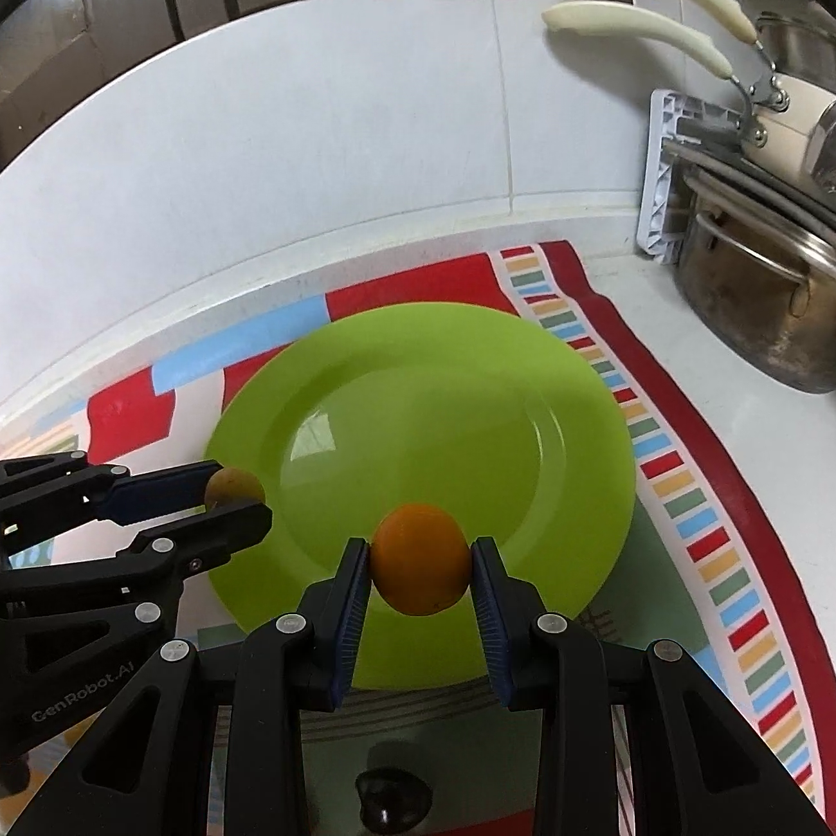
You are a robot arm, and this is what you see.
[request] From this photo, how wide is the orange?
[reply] 0.029 metres.
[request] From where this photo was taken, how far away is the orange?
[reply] 0.106 metres.
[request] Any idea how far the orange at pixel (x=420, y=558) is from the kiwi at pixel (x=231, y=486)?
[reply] 0.083 metres.
